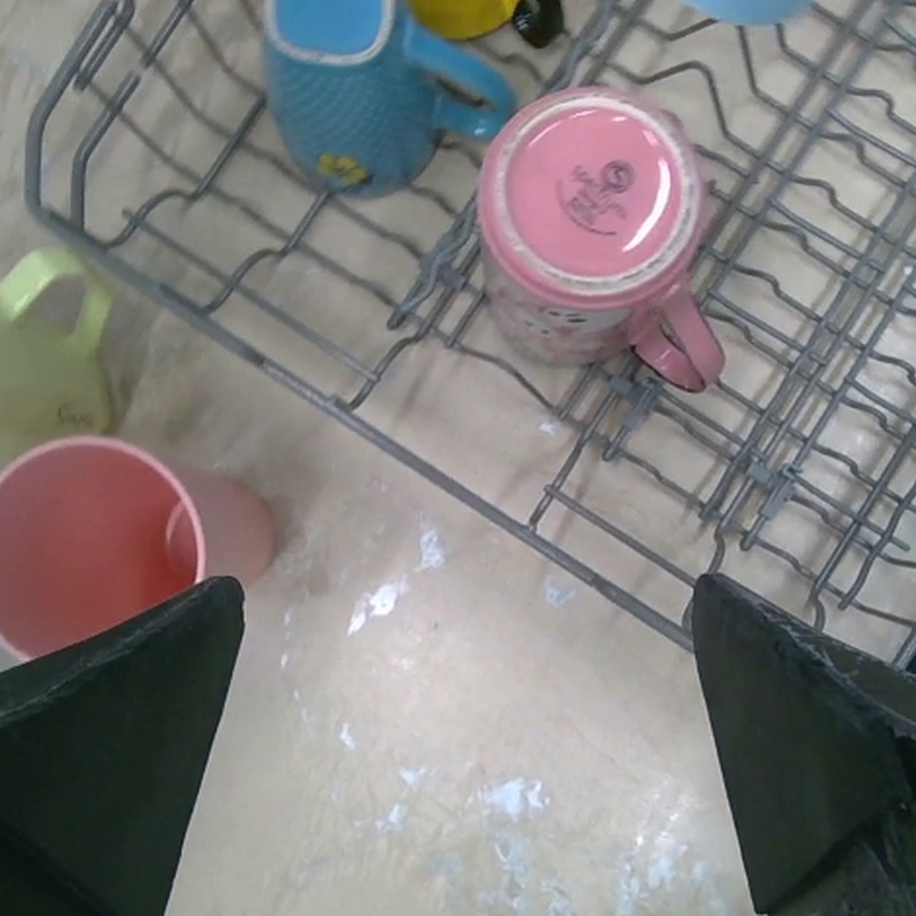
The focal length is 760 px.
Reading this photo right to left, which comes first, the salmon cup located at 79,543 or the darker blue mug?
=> The darker blue mug.
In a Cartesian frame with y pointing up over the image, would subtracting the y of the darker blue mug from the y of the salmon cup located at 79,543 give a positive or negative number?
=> Negative.
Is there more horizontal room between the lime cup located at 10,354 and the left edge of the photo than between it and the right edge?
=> No.
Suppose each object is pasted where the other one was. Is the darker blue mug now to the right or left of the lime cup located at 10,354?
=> Left.
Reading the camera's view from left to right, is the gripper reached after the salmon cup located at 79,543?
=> Yes.
